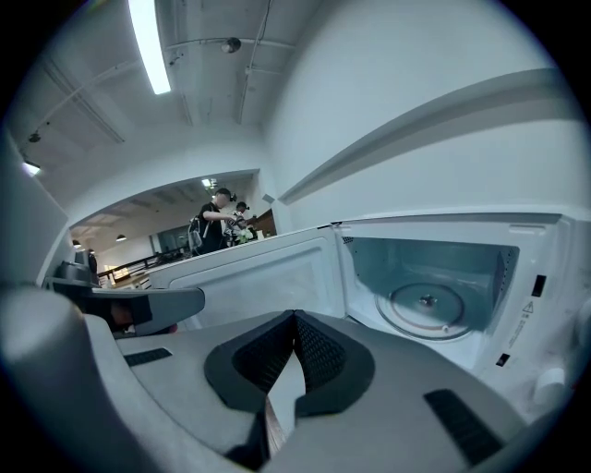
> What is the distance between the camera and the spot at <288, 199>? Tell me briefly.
The spot at <288, 199> lies at roughly 238.1 cm from the camera.
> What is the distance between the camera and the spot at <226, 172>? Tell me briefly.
The spot at <226, 172> lies at roughly 218.9 cm from the camera.
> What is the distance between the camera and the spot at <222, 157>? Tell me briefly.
The spot at <222, 157> lies at roughly 212.4 cm from the camera.
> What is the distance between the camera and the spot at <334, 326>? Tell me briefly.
The spot at <334, 326> lies at roughly 7.9 cm from the camera.
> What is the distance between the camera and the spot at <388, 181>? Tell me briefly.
The spot at <388, 181> lies at roughly 85.0 cm from the camera.
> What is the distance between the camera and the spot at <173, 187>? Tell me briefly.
The spot at <173, 187> lies at roughly 194.8 cm from the camera.
